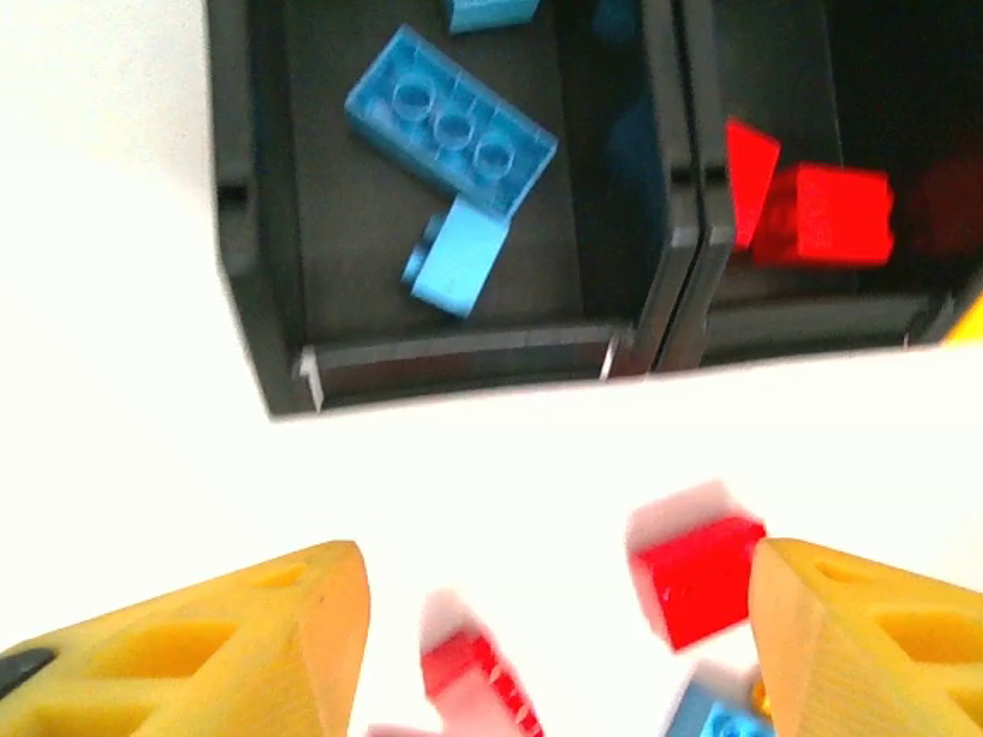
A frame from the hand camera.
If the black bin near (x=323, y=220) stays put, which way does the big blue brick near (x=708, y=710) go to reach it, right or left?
Left.

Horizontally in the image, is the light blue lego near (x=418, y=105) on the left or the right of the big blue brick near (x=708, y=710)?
Left.

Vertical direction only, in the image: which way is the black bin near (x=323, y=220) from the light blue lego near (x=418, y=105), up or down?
Down.

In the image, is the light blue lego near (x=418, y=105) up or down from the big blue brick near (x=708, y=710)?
Up.

